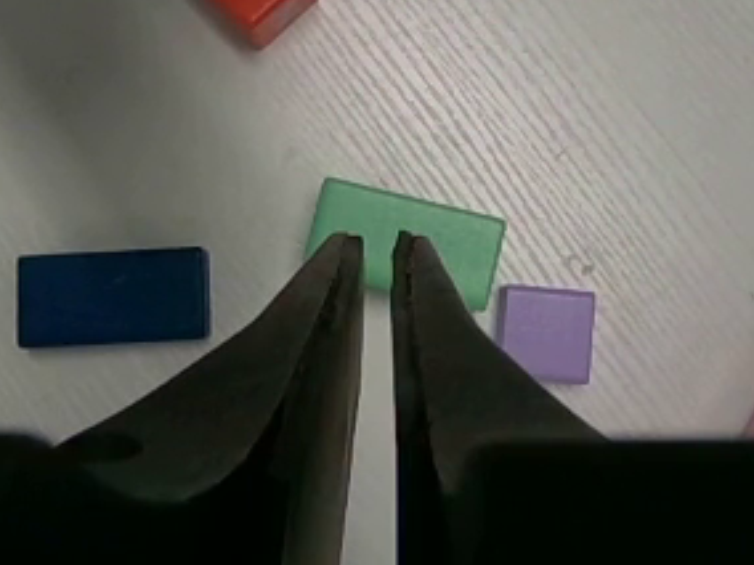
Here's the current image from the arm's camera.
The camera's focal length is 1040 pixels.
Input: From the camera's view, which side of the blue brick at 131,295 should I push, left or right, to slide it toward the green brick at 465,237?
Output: left
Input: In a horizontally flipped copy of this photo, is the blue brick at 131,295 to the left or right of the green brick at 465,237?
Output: right
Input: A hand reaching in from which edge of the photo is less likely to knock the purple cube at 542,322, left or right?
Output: left
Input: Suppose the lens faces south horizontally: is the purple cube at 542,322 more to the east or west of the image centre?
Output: west
